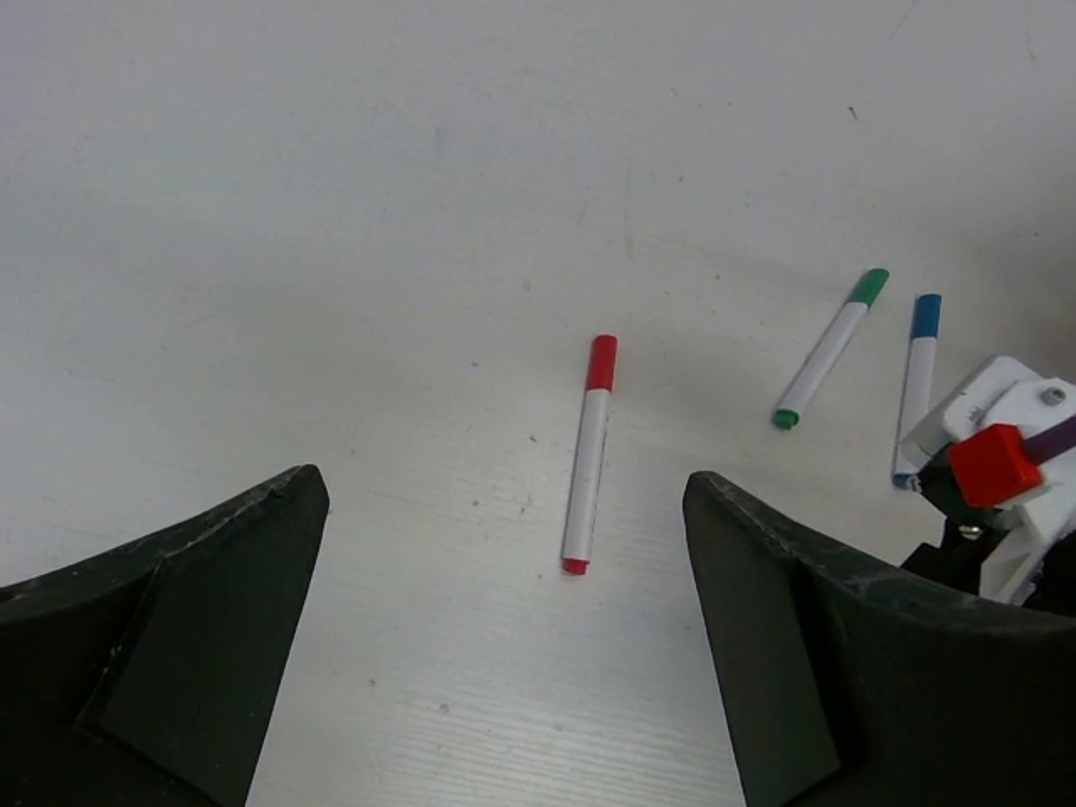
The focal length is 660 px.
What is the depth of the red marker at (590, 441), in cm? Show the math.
Actual span: about 12.3 cm
Edge pixels: (573, 574), (605, 336)
Span in pixels = sqrt((605 - 573)^2 + (574 - 336)^2) = 240 px
Distance = focal length * actual span / span in pixels = 660 * 12.3 / 240 = 33.8 cm
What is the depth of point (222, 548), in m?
0.10
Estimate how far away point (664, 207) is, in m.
0.38
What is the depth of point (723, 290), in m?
0.38
